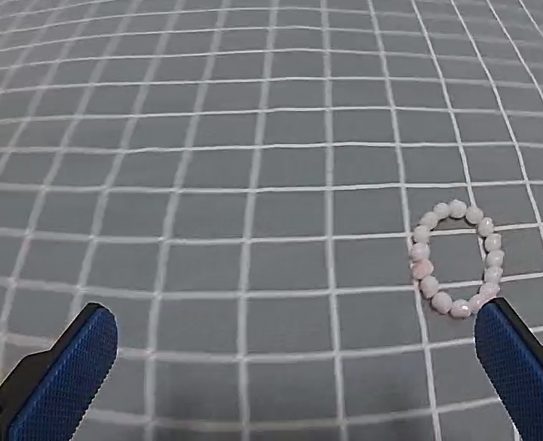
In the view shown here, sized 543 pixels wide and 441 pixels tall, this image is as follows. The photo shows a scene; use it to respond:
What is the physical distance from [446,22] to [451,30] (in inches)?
0.63

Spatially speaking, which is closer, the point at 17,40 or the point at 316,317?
the point at 316,317

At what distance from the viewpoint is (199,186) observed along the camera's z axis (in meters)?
0.291

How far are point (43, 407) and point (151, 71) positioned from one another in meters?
0.332

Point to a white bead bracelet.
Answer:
(458, 259)

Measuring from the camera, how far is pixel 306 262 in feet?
0.853

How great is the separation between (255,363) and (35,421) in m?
0.166

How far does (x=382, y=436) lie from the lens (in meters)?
0.207

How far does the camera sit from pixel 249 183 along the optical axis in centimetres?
29.2

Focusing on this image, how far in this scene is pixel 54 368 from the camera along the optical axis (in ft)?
0.271

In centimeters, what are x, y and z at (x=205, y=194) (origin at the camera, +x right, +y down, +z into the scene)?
(-4.3, -1.6, 28.7)

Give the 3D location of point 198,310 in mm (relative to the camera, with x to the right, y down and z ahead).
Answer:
(-41, 51, 244)

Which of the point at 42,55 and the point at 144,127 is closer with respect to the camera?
the point at 144,127

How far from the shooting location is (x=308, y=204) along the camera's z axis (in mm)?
282

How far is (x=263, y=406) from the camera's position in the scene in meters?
0.217

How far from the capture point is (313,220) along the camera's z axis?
276 mm

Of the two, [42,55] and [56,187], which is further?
[42,55]

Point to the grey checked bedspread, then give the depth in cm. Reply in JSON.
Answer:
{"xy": [226, 74], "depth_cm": 35.2}

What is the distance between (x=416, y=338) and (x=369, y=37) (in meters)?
0.280
